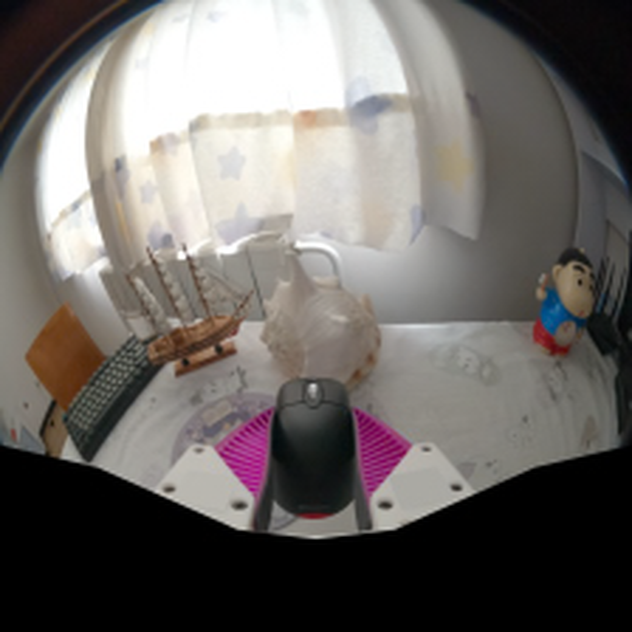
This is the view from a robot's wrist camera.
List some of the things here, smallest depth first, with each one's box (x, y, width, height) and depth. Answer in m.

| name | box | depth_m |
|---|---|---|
| large white seashell | [260, 254, 121, 135] | 0.311 |
| wooden model sailing ship | [127, 245, 127, 130] | 0.379 |

